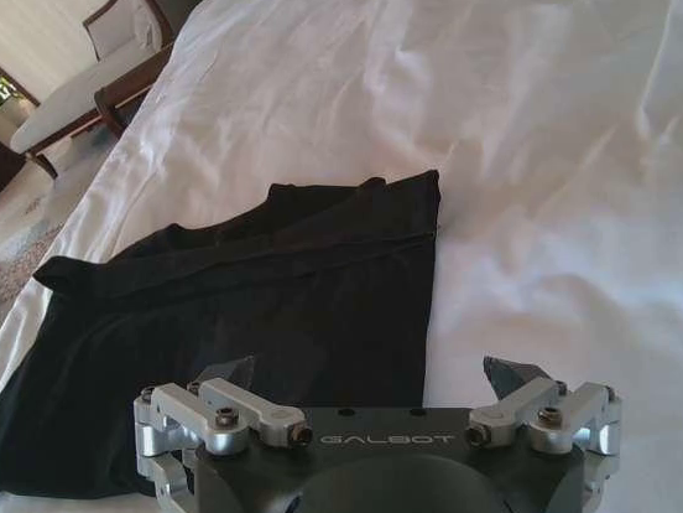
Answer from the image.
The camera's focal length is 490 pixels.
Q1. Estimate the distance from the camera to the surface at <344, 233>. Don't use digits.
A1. Four hundred thirteen millimetres.

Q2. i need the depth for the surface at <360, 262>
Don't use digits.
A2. Three hundred ninety-four millimetres.

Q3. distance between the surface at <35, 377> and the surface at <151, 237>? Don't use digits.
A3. Two hundred three millimetres.

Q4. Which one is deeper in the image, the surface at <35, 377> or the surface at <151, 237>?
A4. The surface at <151, 237>.

